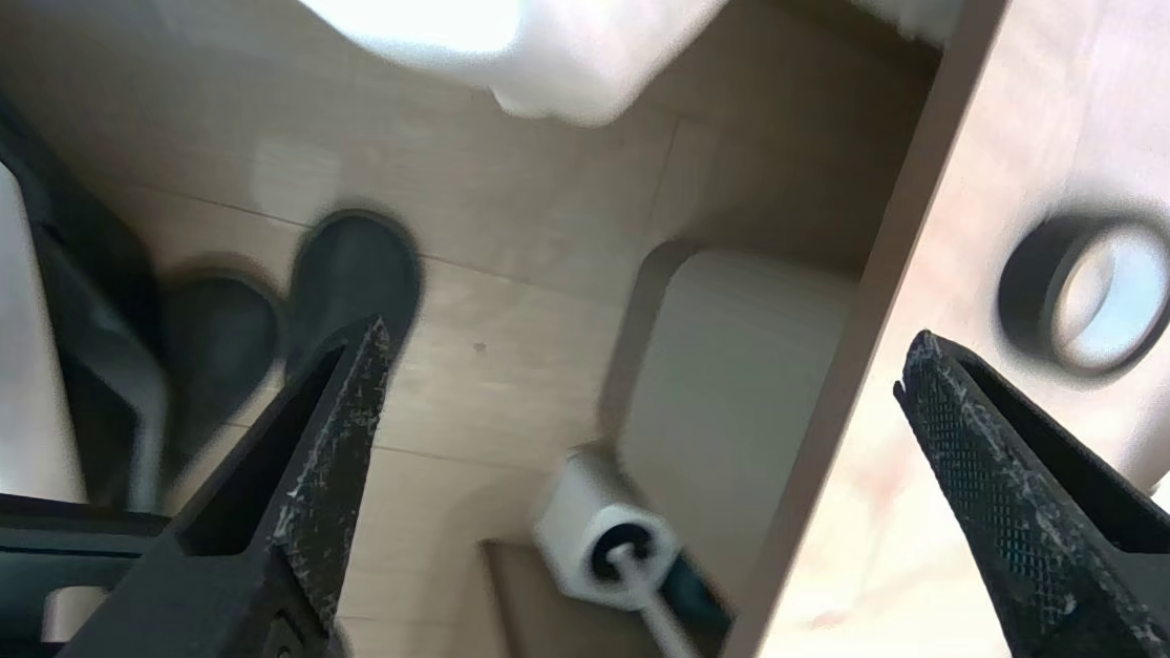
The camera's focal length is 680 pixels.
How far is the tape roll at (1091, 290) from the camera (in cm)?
22.1
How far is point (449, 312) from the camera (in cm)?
69.2
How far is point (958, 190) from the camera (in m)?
0.204
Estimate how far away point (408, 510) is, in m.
0.772
